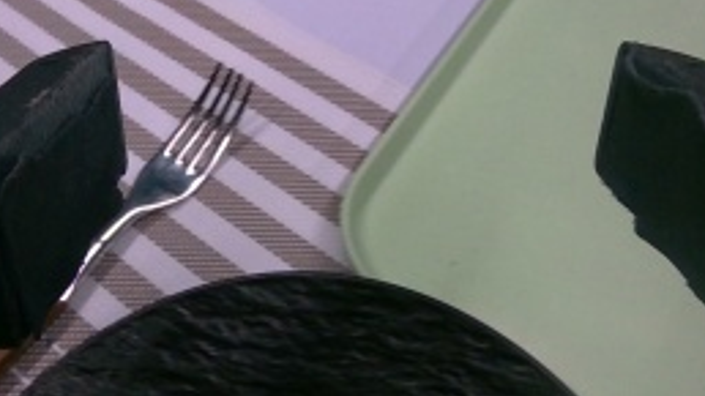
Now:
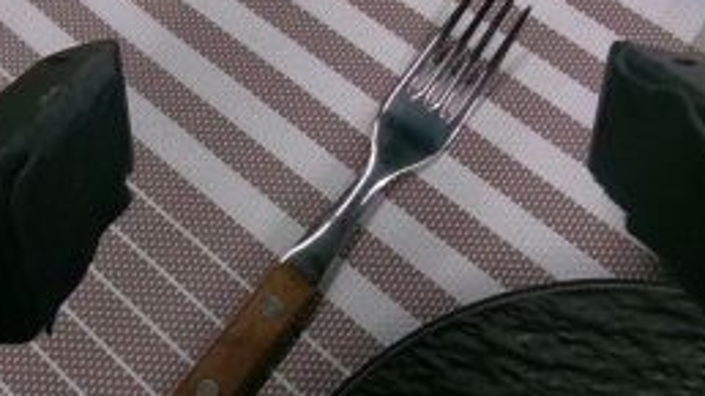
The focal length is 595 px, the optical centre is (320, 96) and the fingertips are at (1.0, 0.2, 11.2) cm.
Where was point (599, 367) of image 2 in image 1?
[275, 344]
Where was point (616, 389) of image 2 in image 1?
[288, 362]
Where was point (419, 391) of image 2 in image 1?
[123, 368]
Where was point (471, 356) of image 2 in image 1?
[168, 337]
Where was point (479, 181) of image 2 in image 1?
[217, 218]
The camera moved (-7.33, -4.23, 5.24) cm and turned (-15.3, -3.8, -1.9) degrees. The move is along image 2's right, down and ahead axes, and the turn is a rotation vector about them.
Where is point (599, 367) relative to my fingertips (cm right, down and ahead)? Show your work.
Same point in image 1: (275, 344)
Lens distortion: small
With the camera's turn undone = (275, 344) rotated by (15.3, 3.8, 1.9) degrees = (311, 171)
Parallax in x = 311 - 599 = -288 px
Pixels from centre = 311 - 320 = -9 px
Depth = (focal length * move right - pixels from centre * move ahead) / parallax = (595 * (-7.33) - (-9) * 5.24) / (-288) = (-4361.35 - (-47.16)) / (-288) = -4314.19 / (-288) = 15.0 cm
Right of the camera = (x - centre x) * depth / focal length = (599 - 320) * 15.0 / 595 = 7.0 cm
Down from the camera = (y - centre y) * depth / focal length = (367 - 96) * 15.0 / 595 = 6.8 cm
Offset = (right, down, depth) - fingertips = (7.0, 6.8, 15.0) - (1.0, 0.2, 11.2) = (6.0, 6.6, 3.8) cm
Between the fingers? no
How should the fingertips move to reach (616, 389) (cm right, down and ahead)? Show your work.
Same point in image 1: (288, 362)
Lens distortion: small
With the camera's turn undone = (288, 362) rotated by (15.3, 3.8, 1.9) degrees = (323, 187)
Parallax in x = 323 - 616 = -293 px
Pixels from centre = 323 - 320 = 3 px
Depth = (focal length * move right - pixels from centre * move ahead) / parallax = (595 * (-7.33) - 3 * 5.24) / (-293) = (-4361.35 - 15.72) / (-293) = -4377.07 / (-293) = 14.9 cm
Right of the camera = (x - centre x) * depth / focal length = (616 - 320) * 14.9 / 595 = 7.4 cm
Down from the camera = (y - centre y) * depth / focal length = (389 - 96) * 14.9 / 595 = 7.3 cm
Offset = (right, down, depth) - fingertips = (7.4, 7.3, 14.9) - (1.0, 0.2, 11.2) = (6.4, 7.1, 3.7) cm
Between the fingers? no
